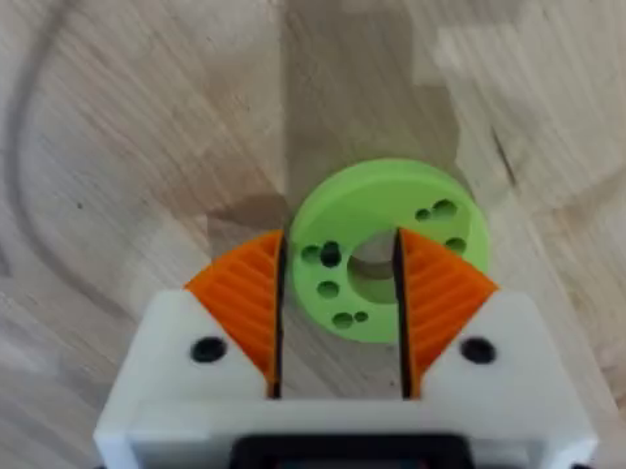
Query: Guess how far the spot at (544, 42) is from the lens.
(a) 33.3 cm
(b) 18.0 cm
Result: (b)
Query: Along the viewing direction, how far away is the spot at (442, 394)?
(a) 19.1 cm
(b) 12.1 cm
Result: (b)
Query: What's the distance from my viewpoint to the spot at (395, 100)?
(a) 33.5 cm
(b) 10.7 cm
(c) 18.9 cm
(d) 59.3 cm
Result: (c)
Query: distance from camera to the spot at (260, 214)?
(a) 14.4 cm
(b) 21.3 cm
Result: (b)
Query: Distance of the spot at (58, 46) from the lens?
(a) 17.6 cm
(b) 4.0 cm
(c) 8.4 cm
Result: (a)
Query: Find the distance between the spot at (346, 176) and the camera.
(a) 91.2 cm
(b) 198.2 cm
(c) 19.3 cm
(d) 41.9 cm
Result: (c)
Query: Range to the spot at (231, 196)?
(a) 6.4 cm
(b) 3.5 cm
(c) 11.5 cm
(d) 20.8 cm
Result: (d)
